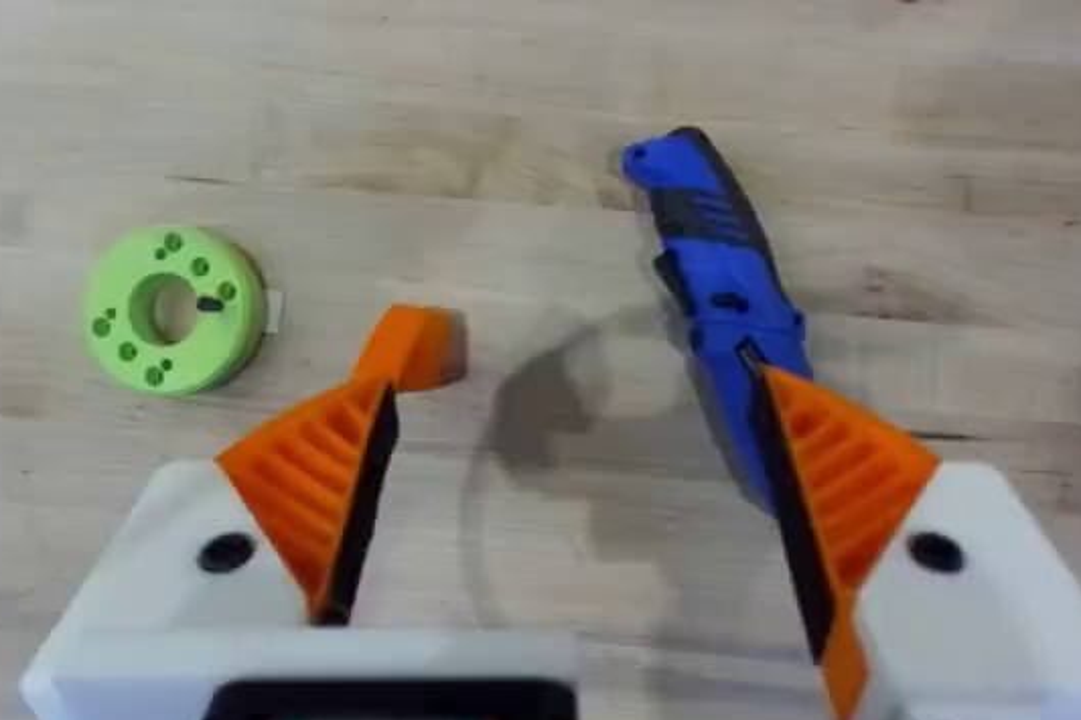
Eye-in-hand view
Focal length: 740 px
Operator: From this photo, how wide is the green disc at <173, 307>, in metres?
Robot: 0.093 metres
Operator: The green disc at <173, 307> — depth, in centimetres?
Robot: 39.8 centimetres
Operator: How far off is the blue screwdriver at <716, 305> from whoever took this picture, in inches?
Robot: 13.9 inches
